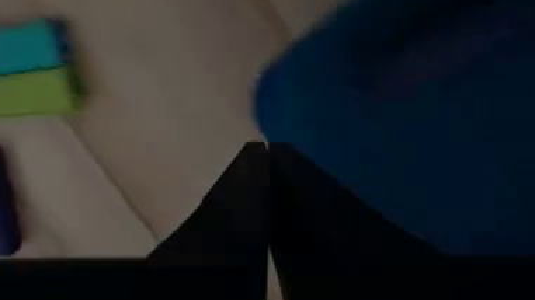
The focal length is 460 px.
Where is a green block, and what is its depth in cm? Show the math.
Position in the image: (35, 93)
Endpoints: (16, 75), (22, 113)
Span in the image = √((22 − 16)² + (113 − 75)²) = 38 px
Actual span ≈ 2.2 cm
Distance from the camera = focal length × actual span ÷ span in the image = 460 × 2.2 ÷ 38 = 26.6 cm
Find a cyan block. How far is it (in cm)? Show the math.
Position in the image: (25, 46)
Endpoints: (1, 27), (9, 73)
Span in the image = √((9 − 1)² + (73 − 27)²) = 47 px
Actual span ≈ 2.4 cm
Distance from the camera = focal length × actual span ÷ span in the image = 460 × 2.4 ÷ 47 = 23.5 cm
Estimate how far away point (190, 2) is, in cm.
21.9
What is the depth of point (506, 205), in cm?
20.9
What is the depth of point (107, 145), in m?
0.259
